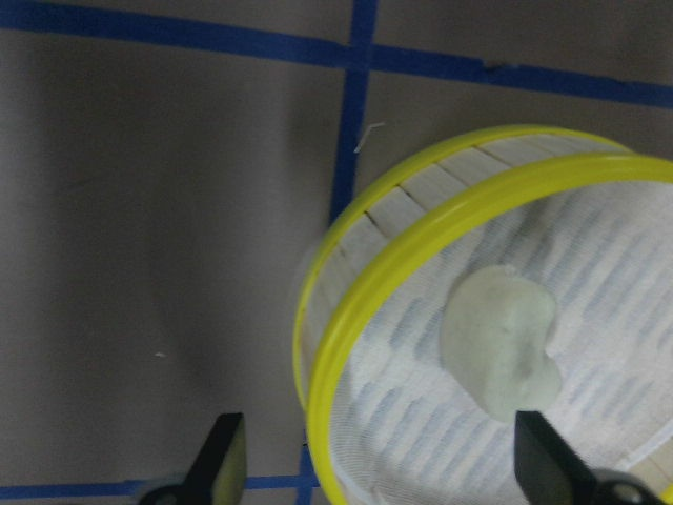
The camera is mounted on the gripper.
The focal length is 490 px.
**Question:** Check: the spot at pixel 532,423 nearer than 30 centimetres to camera? Return JSON.
**Answer:** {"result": true}

**Question:** What's the distance to the spot at pixel 647,271 from the camera position? Give it in centimetres. Return JSON.
**Answer:** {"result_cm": 23.4}

**Question:** does the spot at pixel 515,239 sit further than 40 centimetres away from the lens
Return JSON.
**Answer:** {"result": false}

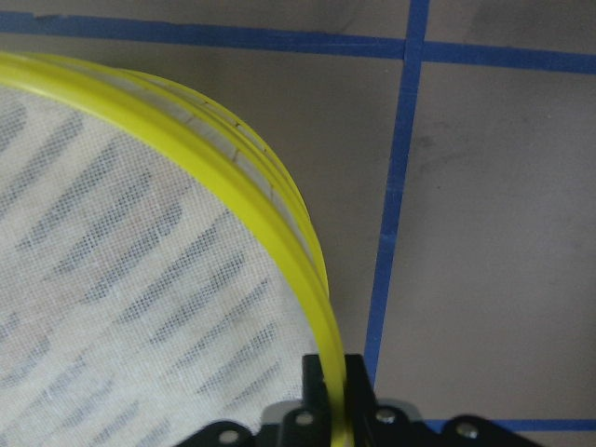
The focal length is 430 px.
**Question:** Check: the spot at pixel 101,299 nearer than 22 centimetres to camera? Return JSON.
**Answer:** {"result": true}

**Question:** What's the distance to the spot at pixel 51,209 from the camera position? Give it in centimetres. Return JSON.
**Answer:** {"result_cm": 14.3}

**Question:** does the spot at pixel 27,237 sit further than 30 centimetres away from the lens
Return JSON.
**Answer:** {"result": false}

